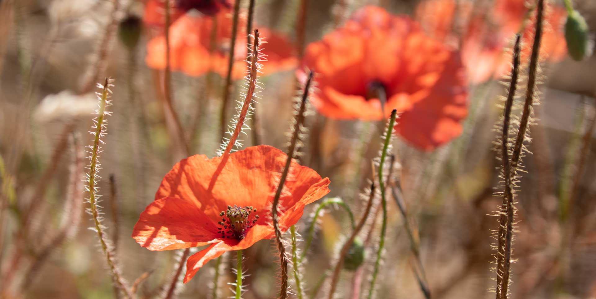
Between the green seed capsule near 577,36 and the orange poppy petal near 239,181, the more distant from the lens is the green seed capsule.
The red poppy flower near 225,203 lies at roughly 25.8 cm from the camera.
The depth of point 236,209 is 25.1 cm.
Of point 212,4 and point 216,205, the one farther from the camera is point 212,4.
Point 328,48 sits 36.4 cm from the camera.
As the crow flies, the green seed capsule near 577,36 to point 236,209 is 15.0 cm.
